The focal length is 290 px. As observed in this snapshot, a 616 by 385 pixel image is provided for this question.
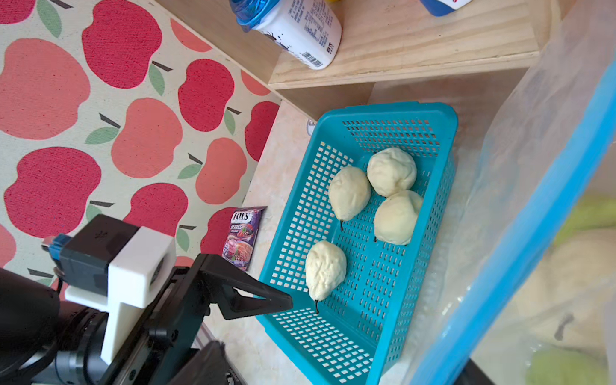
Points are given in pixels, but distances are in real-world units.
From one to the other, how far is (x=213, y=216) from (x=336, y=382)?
0.644 metres

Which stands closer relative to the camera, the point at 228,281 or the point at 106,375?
the point at 106,375

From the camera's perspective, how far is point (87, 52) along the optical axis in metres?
0.659

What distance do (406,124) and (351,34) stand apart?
0.139 m

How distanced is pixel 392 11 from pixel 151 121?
65.9 cm

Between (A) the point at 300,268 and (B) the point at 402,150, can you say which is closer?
(B) the point at 402,150

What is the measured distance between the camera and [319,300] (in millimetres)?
476

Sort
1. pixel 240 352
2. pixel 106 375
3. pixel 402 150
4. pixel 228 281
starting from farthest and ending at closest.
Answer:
pixel 240 352 > pixel 402 150 > pixel 228 281 > pixel 106 375

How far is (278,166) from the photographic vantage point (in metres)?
0.776

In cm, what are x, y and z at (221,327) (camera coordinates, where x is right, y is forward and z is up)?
(-20.8, 71.7, -30.8)

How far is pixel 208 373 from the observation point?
0.286ft

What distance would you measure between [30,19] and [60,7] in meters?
0.057

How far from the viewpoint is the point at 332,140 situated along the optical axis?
0.531 meters

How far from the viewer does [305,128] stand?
73.9 centimetres

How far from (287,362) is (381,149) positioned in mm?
396

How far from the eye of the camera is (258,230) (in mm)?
746

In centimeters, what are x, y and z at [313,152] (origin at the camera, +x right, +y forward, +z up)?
(1.2, 51.7, 6.7)

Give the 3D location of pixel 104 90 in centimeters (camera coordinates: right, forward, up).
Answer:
(-46.0, 68.4, 21.5)

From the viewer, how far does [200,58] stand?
2.612 feet

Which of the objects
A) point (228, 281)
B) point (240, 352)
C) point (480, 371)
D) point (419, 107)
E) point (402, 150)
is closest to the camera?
point (480, 371)

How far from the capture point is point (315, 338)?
16.74 inches

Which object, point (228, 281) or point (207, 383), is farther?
point (228, 281)

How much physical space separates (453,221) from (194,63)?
0.736 metres
